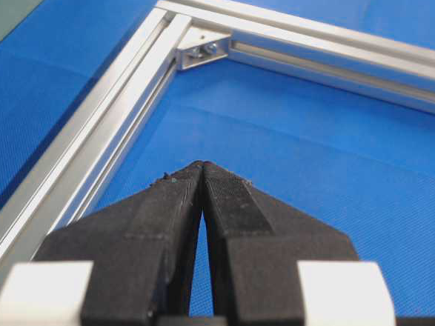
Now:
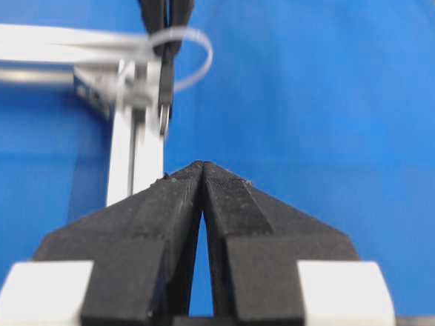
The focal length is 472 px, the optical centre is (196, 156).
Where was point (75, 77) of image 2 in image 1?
out of view
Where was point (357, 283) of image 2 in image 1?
on the gripper
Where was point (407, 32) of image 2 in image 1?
out of view
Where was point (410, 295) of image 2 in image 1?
out of view
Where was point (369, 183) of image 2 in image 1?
out of view
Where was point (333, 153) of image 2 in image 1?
out of view
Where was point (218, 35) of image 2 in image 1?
out of view
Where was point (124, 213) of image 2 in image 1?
on the gripper
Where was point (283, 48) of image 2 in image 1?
out of view
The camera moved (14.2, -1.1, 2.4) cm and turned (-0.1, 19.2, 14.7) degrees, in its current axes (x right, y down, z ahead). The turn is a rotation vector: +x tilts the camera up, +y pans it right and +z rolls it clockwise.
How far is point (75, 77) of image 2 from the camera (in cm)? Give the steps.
In image 1: out of view, so can't triangulate
Estimated depth ≈ 31.2 cm
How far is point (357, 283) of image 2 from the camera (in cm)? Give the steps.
In image 1: it moves with the camera, so can't triangulate
Estimated depth ≈ 6.5 cm
